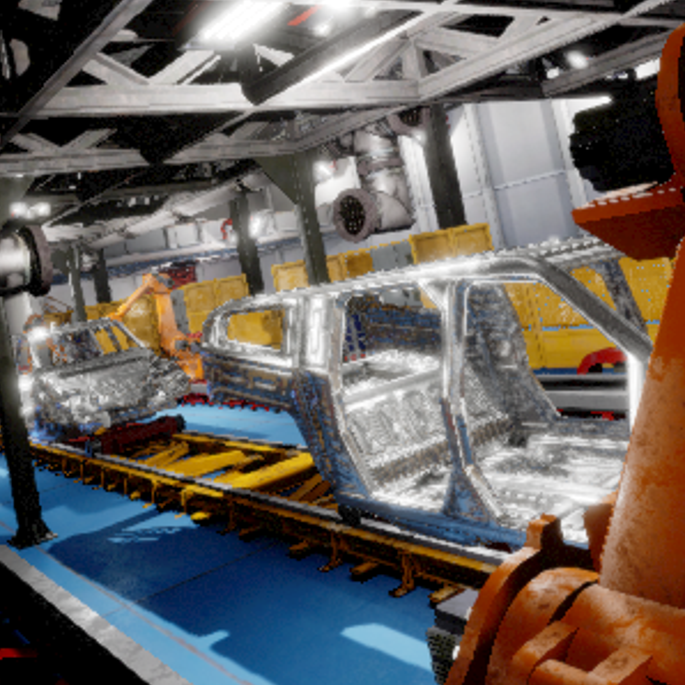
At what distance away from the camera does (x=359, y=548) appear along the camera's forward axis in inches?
205

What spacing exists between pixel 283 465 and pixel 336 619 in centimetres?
275

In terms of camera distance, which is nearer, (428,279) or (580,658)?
(580,658)

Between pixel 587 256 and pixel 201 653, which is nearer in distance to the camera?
pixel 587 256

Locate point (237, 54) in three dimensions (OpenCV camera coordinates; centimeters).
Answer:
(-90, -246, 597)

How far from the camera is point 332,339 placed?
15.0ft

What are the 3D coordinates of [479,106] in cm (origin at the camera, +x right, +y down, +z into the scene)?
(570, -1039, 3267)

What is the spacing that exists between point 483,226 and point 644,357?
10.8m

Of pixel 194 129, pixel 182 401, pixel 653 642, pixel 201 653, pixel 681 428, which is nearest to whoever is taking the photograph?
pixel 653 642

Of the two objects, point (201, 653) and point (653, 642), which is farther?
point (201, 653)

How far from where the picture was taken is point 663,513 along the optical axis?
142 cm

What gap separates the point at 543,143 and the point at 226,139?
25318 mm

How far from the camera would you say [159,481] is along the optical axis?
23.5ft

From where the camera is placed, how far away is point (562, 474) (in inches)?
210

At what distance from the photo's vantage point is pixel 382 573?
16.3ft

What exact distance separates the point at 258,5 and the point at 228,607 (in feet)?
13.1

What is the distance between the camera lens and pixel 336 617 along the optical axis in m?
4.44

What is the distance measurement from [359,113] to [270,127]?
1.59 meters

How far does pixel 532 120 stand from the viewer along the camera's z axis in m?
31.1

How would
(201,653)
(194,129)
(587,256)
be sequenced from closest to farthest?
1. (587,256)
2. (201,653)
3. (194,129)

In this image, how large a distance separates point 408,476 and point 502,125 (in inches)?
1158

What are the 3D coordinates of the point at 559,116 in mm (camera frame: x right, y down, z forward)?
(8187, -8994, 29934)

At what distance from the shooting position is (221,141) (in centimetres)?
804
